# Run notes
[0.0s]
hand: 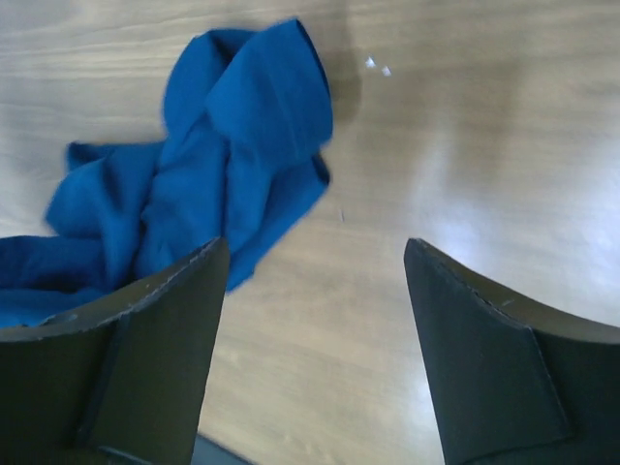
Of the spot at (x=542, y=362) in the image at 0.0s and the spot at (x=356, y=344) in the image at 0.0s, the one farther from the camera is the spot at (x=356, y=344) in the image at 0.0s.
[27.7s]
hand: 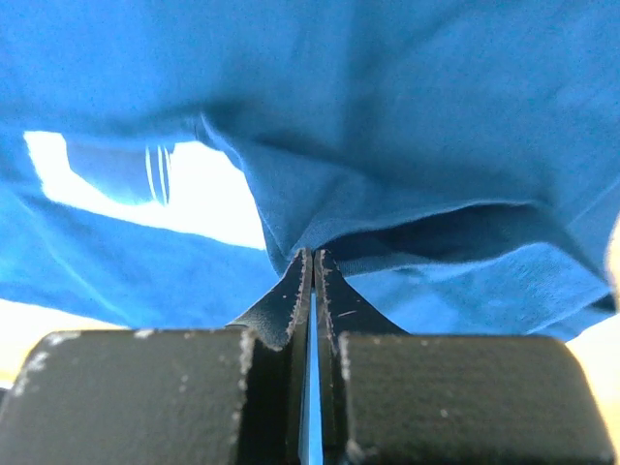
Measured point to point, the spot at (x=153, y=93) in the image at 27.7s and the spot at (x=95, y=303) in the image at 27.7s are twenty centimetres apart.
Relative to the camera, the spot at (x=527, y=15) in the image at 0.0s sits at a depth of nineteen centimetres.
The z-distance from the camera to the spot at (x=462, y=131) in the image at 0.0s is twenty-two centimetres.
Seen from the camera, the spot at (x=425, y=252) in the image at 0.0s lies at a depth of thirteen centimetres.
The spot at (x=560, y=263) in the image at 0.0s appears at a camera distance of twenty-one centimetres.
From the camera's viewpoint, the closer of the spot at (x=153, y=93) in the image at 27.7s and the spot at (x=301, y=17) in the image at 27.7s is the spot at (x=301, y=17) in the image at 27.7s.
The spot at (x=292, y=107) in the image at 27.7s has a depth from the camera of twenty centimetres.
